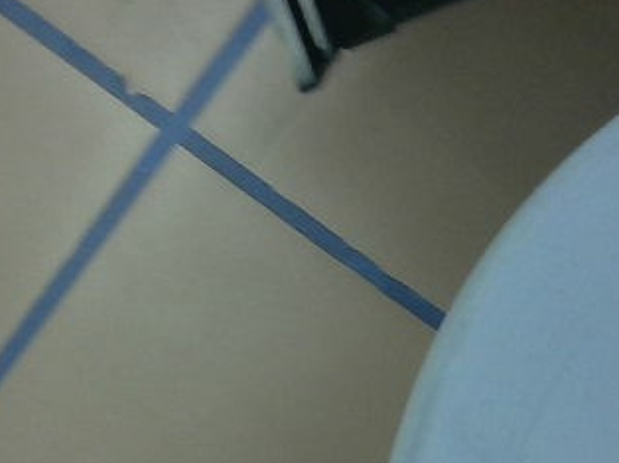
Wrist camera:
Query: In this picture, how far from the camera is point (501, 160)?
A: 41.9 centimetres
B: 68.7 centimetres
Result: A
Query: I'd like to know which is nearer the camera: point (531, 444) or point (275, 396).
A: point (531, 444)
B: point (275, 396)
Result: A
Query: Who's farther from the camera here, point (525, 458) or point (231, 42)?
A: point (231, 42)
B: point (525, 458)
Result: A
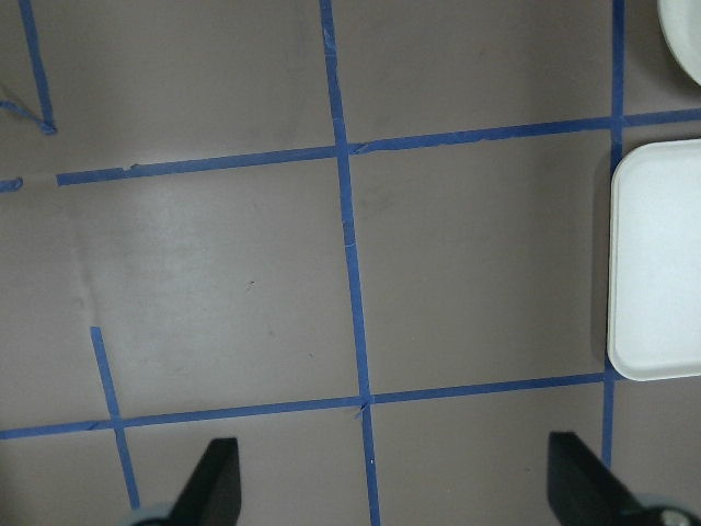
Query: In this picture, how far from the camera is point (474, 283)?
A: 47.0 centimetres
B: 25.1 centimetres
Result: A
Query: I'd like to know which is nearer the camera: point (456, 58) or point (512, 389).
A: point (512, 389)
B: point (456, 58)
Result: B
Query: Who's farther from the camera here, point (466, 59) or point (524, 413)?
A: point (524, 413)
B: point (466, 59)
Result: A
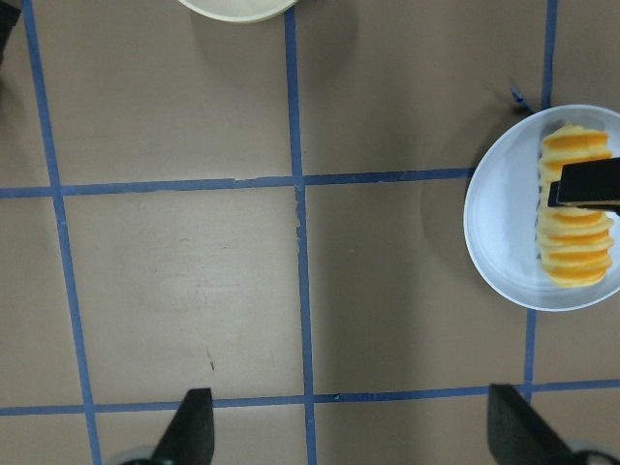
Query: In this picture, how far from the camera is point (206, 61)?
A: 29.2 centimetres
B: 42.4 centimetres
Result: B
